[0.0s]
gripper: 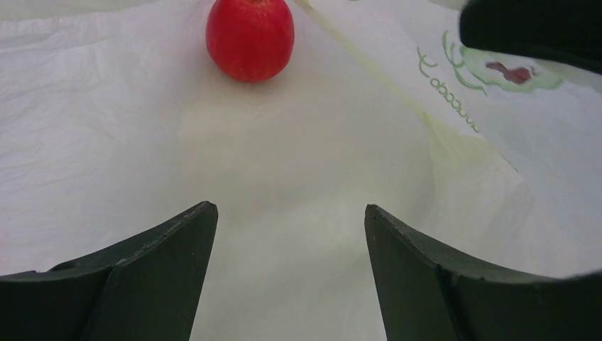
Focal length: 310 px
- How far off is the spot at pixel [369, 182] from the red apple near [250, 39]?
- about 16.8 cm
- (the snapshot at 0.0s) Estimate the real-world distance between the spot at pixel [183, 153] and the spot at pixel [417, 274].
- about 21.8 cm
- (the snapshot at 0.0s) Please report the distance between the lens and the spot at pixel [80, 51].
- about 25.3 cm
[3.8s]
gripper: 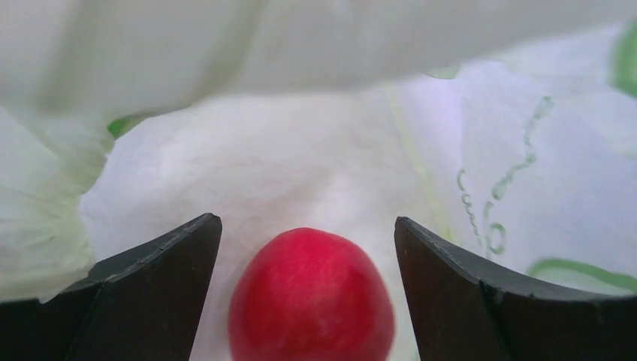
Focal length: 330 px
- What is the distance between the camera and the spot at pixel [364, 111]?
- about 25.9 cm
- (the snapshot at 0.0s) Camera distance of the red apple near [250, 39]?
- about 24.4 cm
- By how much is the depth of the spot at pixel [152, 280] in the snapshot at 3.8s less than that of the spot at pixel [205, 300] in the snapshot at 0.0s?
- 13.1 cm
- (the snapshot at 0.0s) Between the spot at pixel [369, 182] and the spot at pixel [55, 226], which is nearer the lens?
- the spot at pixel [55, 226]
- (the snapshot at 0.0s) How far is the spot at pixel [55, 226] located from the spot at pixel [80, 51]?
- about 14.6 cm
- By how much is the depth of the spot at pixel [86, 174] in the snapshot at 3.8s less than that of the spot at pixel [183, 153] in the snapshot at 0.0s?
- 9.8 cm
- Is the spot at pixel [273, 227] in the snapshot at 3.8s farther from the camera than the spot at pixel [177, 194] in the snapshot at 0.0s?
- no
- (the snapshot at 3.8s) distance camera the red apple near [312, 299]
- about 14.0 cm
